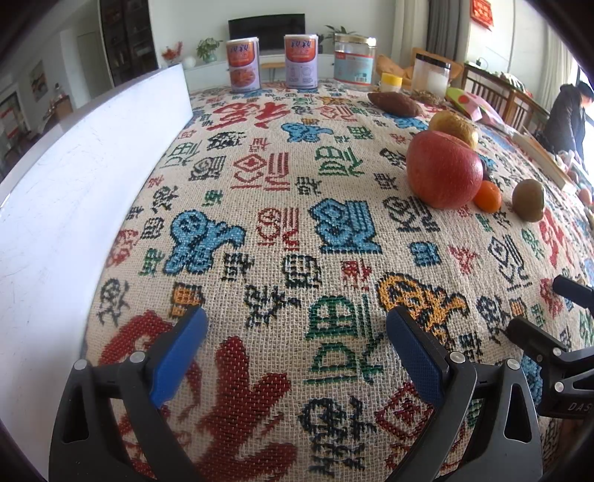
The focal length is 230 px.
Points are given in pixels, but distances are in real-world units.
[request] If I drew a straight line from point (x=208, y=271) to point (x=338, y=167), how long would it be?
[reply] 141 mm
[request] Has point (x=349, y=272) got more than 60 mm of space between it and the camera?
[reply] Yes
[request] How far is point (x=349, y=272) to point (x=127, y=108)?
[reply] 235 mm
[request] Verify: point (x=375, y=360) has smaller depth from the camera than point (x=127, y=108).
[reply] Yes
